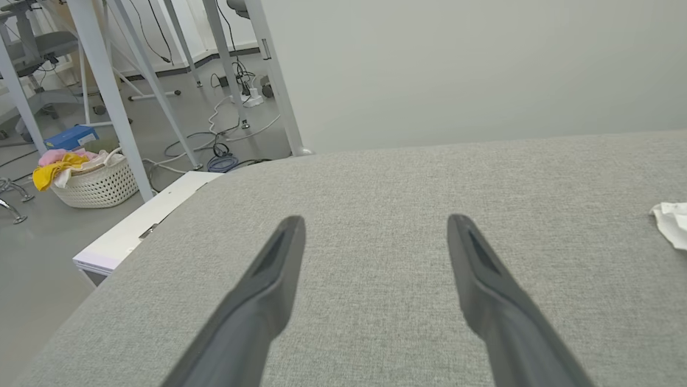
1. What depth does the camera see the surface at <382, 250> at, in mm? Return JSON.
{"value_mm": 262}
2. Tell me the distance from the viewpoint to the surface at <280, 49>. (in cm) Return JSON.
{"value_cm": 63}
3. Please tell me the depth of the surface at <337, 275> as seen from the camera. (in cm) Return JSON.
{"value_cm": 25}
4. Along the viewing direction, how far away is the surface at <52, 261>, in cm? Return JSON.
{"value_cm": 109}
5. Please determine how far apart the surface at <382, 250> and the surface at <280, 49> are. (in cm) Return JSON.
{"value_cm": 49}
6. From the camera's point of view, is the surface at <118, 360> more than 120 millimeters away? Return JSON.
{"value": true}
